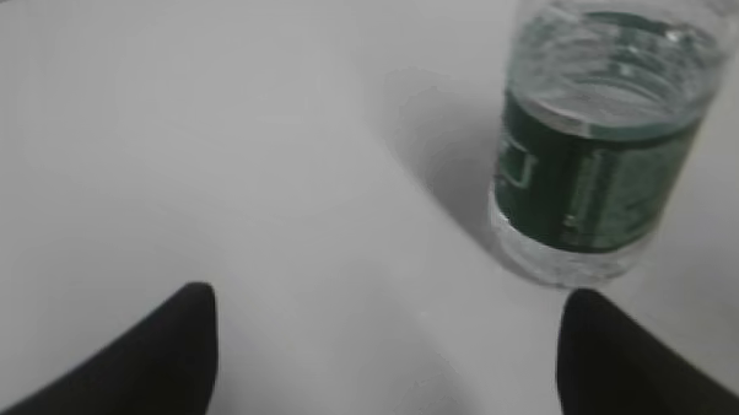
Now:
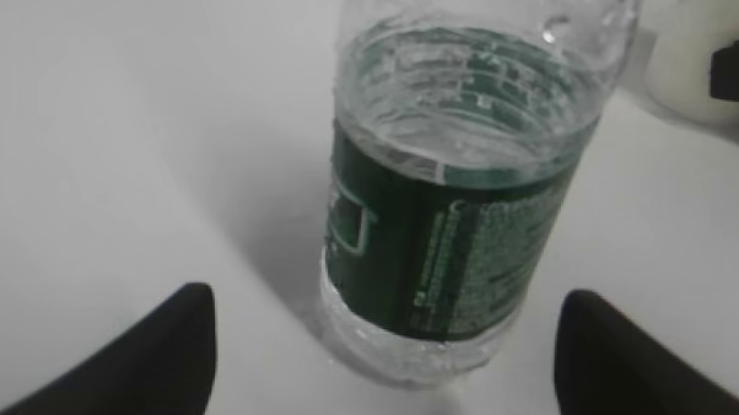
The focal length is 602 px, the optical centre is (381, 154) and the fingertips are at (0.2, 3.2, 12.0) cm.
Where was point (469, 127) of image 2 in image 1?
[613, 91]
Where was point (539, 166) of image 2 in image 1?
[669, 122]
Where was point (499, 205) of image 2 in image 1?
[634, 152]
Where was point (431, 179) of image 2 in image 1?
[579, 134]
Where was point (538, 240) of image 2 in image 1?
[667, 177]
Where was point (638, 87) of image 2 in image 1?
out of view
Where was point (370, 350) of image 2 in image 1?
[529, 259]
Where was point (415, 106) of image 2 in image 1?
[569, 76]
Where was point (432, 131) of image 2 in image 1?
[582, 96]
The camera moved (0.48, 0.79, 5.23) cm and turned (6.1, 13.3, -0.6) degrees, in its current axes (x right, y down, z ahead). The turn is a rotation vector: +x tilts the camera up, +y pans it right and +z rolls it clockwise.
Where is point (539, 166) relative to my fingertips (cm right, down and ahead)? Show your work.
In image 1: (669, 122)
Lens distortion: small, but the parallax is too slight for a reliable depth
Depth ~ 12.3 cm
Right of the camera = (x - centre x) * depth / focal length = (539 - 381) * 12.3 / 602 = 3.2 cm
Down from the camera = (y - centre y) * depth / focal length = (166 - 154) * 12.3 / 602 = 0.2 cm
From the fingertips = (right, down, depth) - fingertips = (3.2, 0.2, 12.3) - (0.2, 3.2, 12.0) = (3.0, -3.0, 0.3) cm
If I closed now, would that point be between the fingertips? no
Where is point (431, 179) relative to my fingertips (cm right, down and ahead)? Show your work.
In image 1: (579, 134)
Lens distortion: small
Corrected for the turn = (579, 134) rotated by (-6.1, -13.3, 0.6) degrees = (433, 199)
Disparity in y = 199 - 179 = 20 px
Pixels from centre = 199 - 154 = 45 px
Depth = (focal length * move down - pixels from centre * move ahead) / disparity = (602 * 0.79 - 45 * 5.23) / 20 = (475.58 - 235.35) / 20 = 240.23 / 20 = 12.0 cm
Right of the camera = (x - centre x) * depth / focal length = (431 - 381) * 12.0 / 602 = 1.0 cm
Down from the camera = (y - centre y) * depth / focal length = (179 - 154) * 12.0 / 602 = 0.5 cm
From the fingertips = (right, down, depth) - fingertips = (1.0, 0.5, 12.0) - (0.2, 3.2, 12.0) = (0.8, -2.7, 0.0) cm
If I closed now, would that point be between the fingertips? no
